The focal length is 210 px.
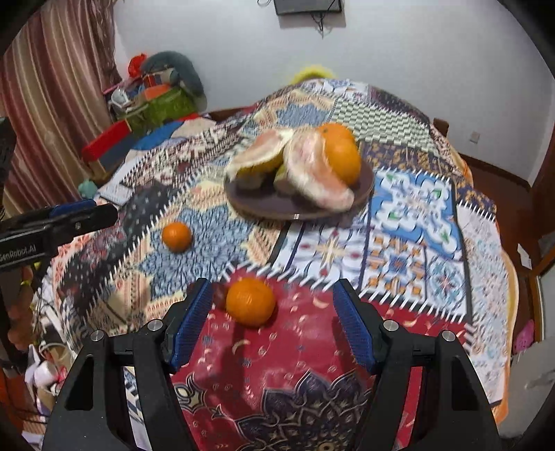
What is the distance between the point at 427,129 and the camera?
40.8cm

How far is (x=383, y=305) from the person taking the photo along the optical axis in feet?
0.497

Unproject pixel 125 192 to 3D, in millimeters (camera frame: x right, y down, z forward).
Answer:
(-297, -78, 360)

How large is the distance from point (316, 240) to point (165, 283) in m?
0.157

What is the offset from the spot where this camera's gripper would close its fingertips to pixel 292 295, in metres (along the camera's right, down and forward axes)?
(0.016, 0.017, 0.043)

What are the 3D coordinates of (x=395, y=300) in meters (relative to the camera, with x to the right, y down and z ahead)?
(0.104, 0.059, 0.152)

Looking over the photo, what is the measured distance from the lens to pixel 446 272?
0.551 ft

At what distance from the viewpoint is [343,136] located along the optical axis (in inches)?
9.93

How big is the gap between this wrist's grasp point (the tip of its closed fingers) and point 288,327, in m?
0.047

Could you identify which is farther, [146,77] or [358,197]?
[146,77]

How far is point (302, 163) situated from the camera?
211 mm

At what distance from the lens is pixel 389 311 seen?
0.148 meters

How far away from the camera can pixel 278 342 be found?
0.478ft

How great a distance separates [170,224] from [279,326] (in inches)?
6.19

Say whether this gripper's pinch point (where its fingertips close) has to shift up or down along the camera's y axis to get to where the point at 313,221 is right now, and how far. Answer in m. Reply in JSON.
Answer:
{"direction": "up", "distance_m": 0.046}

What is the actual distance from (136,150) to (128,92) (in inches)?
39.55

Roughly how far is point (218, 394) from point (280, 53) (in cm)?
158.3

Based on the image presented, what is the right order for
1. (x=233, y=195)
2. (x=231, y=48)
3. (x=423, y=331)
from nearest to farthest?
(x=423, y=331) < (x=233, y=195) < (x=231, y=48)

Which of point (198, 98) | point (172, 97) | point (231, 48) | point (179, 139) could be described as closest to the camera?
point (179, 139)

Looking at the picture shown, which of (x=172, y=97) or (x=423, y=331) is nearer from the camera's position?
(x=423, y=331)

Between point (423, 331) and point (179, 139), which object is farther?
point (179, 139)

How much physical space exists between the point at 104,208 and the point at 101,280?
0.131 m

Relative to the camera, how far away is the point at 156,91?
3.778 ft

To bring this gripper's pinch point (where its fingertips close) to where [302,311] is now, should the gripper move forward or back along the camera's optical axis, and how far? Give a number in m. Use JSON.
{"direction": "forward", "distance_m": 0.032}

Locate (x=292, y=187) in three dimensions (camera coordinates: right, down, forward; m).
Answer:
(0.024, -0.049, 0.241)

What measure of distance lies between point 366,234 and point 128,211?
1.016 feet

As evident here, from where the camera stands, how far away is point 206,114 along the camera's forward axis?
0.954 meters
